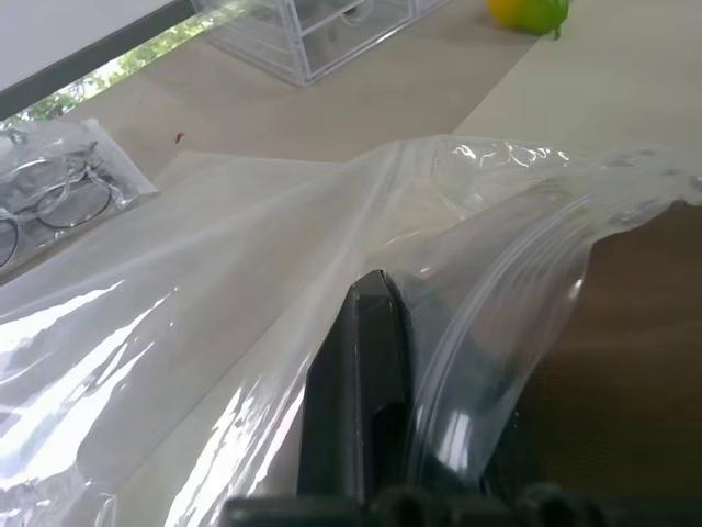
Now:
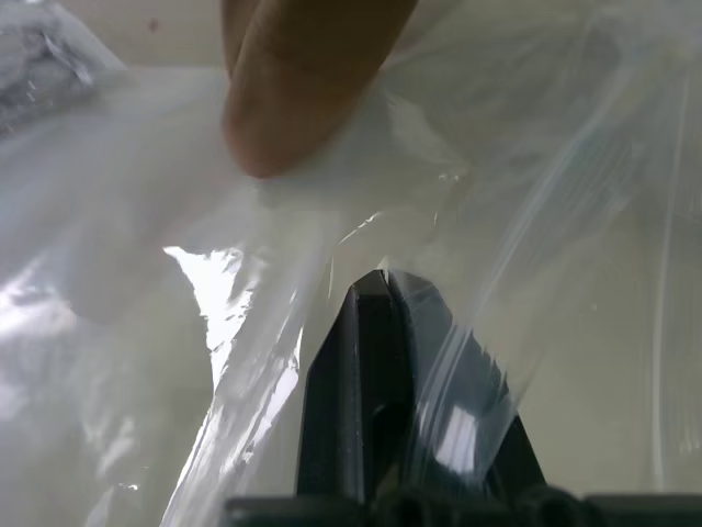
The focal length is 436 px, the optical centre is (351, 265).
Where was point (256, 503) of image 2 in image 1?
on the gripper
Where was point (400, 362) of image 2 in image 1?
on the gripper
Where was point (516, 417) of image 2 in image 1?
on the gripper
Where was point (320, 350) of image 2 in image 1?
on the gripper
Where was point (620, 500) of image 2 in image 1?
on the gripper
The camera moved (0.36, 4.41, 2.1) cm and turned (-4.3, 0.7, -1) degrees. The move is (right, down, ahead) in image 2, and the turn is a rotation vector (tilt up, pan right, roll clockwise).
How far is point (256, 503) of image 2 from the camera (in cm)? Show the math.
Same point in image 1: it moves with the camera, so can't triangulate
Depth by eye ~ 4.7 cm
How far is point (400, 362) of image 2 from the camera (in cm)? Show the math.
Same point in image 1: it moves with the camera, so can't triangulate
Depth by eye ~ 6.4 cm
